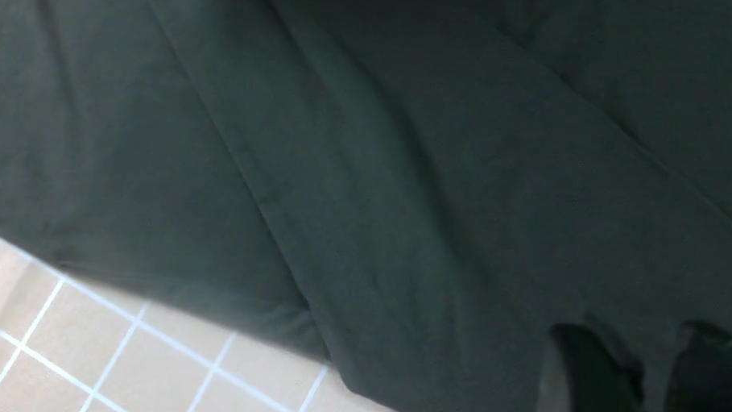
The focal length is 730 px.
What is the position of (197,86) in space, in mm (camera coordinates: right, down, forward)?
(-93, -66, 403)

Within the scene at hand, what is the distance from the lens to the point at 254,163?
38.4cm

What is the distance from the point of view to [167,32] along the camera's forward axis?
1.363 ft

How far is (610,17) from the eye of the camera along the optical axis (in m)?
0.373

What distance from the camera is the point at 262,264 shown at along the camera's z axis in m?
0.368

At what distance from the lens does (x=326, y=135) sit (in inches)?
15.00

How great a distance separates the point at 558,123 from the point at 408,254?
0.324 feet

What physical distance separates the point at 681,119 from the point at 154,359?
0.284m

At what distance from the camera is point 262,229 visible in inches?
14.70

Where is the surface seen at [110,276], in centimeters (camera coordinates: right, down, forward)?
(-13.3, 3.7, 38.2)

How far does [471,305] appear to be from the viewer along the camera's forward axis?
0.344 meters

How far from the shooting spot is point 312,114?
1.266 feet

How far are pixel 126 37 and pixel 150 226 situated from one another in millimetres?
117

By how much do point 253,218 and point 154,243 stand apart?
0.055 metres

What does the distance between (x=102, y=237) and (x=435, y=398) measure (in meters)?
0.193

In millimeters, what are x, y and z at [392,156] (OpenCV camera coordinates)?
(14, -25, 371)

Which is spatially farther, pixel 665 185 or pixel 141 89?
pixel 141 89

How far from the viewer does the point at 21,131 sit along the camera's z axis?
415 millimetres

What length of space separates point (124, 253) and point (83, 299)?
3.1cm
